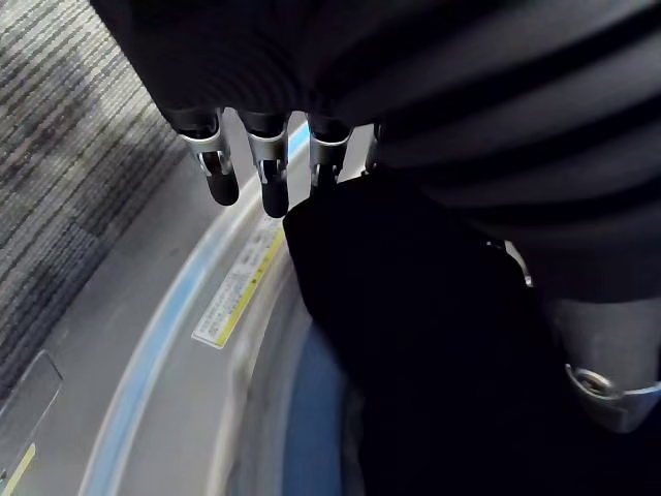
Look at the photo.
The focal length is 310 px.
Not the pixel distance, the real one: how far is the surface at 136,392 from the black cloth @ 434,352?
6.1 in

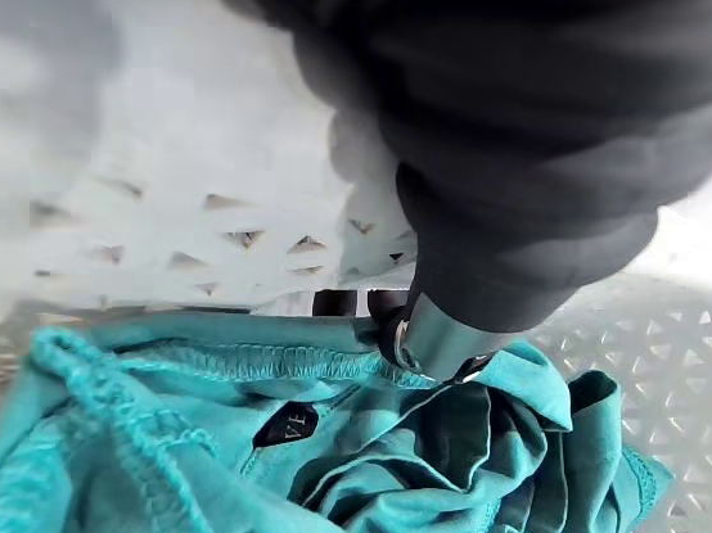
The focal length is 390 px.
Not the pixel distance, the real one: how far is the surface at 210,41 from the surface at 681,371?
8.1 in

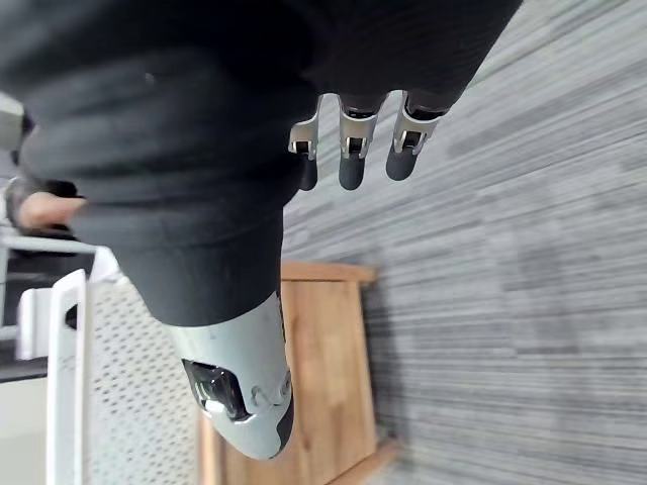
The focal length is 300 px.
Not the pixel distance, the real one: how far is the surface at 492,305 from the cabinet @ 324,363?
14.1 in

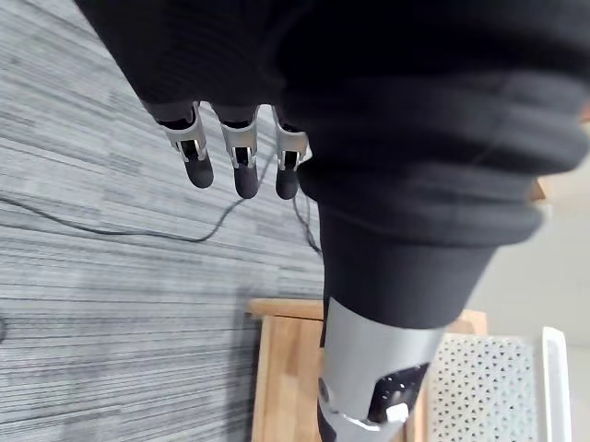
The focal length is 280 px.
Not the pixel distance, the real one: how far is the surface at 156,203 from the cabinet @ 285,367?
18.5 in

